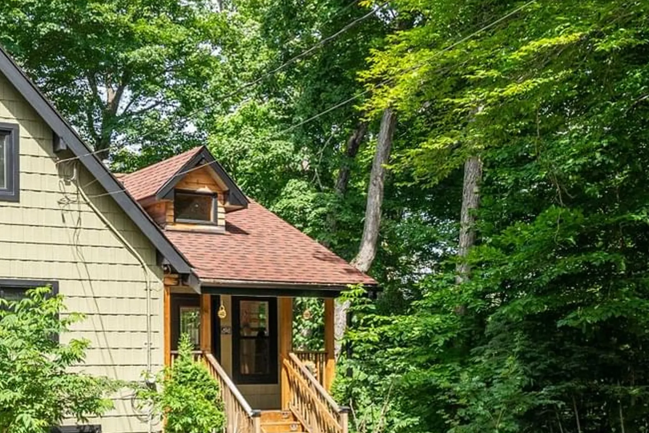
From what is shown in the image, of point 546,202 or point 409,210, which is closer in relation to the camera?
point 546,202

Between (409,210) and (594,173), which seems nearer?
(594,173)

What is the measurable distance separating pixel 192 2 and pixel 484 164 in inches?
533

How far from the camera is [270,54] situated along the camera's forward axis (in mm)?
22960

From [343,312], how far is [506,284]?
3.73 meters

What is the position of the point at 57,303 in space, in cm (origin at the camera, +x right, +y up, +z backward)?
(-356, -115, -1108)

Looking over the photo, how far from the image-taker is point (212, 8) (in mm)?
31132

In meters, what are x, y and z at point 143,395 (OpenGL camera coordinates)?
(-2.80, -2.76, -12.81)

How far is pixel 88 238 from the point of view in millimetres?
13424

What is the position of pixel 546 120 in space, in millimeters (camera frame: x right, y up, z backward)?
(3515, 1466, -14431)

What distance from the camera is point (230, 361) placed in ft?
52.9

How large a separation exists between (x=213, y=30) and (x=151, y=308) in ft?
48.5

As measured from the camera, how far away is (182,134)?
2657 centimetres

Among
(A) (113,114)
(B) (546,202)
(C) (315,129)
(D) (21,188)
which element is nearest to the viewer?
(D) (21,188)

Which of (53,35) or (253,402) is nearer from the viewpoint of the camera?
(253,402)

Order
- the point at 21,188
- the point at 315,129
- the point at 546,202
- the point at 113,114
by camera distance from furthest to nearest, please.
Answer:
the point at 113,114
the point at 315,129
the point at 546,202
the point at 21,188

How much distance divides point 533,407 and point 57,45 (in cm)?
1746

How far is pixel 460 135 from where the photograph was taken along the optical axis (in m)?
14.0

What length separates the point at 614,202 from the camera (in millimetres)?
14517

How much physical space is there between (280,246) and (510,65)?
6.01m

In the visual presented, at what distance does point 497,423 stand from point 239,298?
5.08 metres

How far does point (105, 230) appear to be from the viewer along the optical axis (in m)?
13.6

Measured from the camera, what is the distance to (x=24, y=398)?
33.8 ft
